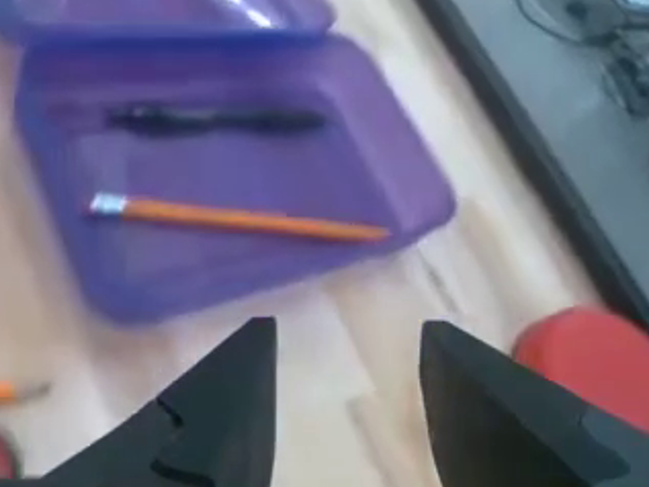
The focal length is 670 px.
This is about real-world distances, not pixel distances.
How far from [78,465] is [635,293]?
0.48 metres

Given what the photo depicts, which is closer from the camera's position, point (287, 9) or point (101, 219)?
point (101, 219)

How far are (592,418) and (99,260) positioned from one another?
217mm

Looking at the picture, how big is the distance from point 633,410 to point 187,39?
32.7cm

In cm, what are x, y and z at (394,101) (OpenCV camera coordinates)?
(4.1, -8.6, 40.4)

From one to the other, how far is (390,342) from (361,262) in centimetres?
4.7

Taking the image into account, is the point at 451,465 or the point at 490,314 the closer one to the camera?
the point at 451,465

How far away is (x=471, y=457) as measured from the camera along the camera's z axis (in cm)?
8.6

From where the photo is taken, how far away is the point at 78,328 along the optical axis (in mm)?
273

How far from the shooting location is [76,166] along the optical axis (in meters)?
0.31

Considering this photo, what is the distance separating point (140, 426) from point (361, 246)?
281mm

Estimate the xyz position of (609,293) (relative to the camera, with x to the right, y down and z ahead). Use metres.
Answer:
(0.200, 0.035, 0.479)

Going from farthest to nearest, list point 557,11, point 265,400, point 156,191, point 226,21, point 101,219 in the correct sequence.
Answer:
point 557,11 → point 226,21 → point 156,191 → point 101,219 → point 265,400

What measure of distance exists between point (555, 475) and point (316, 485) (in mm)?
247

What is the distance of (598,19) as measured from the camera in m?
3.02

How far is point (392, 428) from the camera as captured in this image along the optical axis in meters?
0.33

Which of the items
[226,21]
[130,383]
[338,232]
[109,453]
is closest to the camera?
[109,453]

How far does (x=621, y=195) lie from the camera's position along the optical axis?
7.909 feet

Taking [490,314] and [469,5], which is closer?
[490,314]

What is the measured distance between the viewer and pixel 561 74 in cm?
265.3

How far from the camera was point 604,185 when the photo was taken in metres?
2.39

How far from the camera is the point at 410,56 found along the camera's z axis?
51.3 cm

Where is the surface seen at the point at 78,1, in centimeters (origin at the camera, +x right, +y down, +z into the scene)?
(-13.7, -13.5, 35.9)
